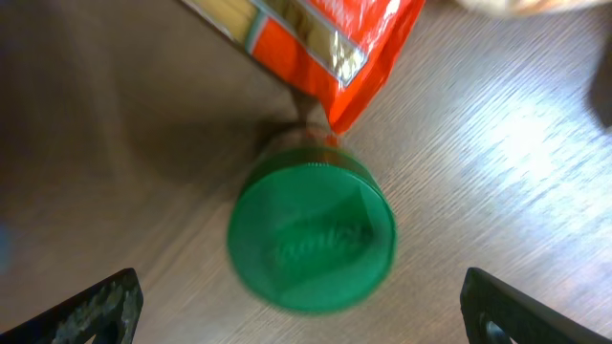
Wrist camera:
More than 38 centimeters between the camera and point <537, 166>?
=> Nope
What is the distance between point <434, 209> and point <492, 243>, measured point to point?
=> Approximately 5.1 centimeters.
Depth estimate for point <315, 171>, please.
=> Depth: 10.9 centimeters.
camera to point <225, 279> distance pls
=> The depth is 22.1 centimeters.
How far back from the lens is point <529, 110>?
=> 18.6 centimeters.
